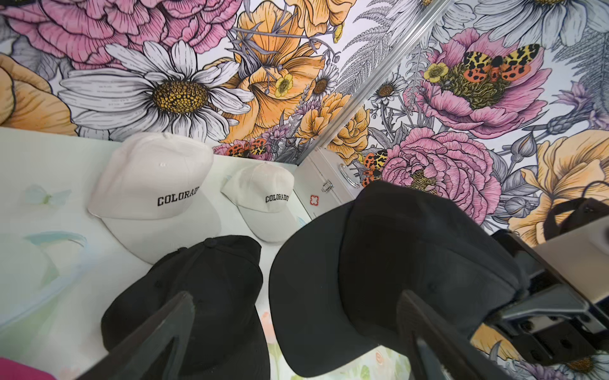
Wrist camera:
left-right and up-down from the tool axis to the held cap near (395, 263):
0.084 m right, then 0.054 m down
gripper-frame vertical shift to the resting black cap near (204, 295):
0.134 m down
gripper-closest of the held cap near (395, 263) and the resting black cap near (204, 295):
held cap
